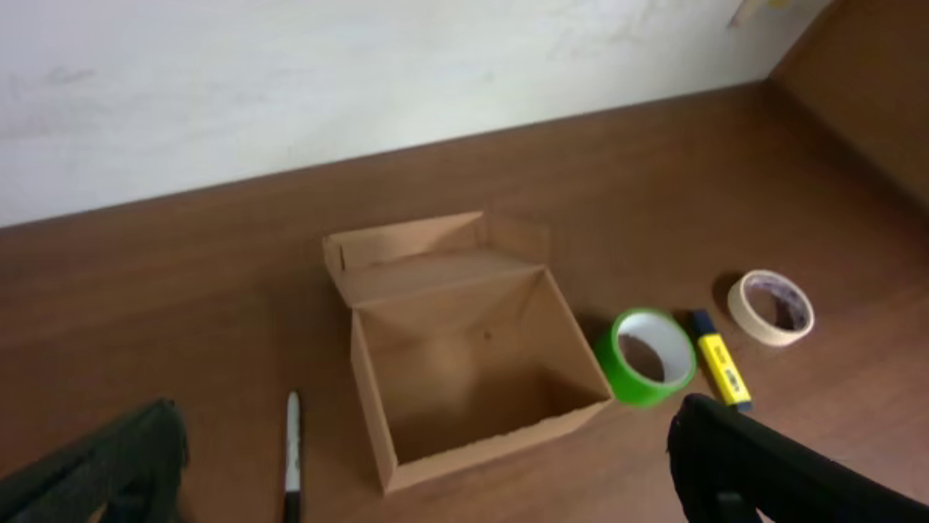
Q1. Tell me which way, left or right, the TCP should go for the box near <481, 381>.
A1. right

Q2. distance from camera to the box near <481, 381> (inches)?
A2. 20.2in

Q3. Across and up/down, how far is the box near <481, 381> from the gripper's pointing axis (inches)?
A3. 1.8in to the right; 11.0in down

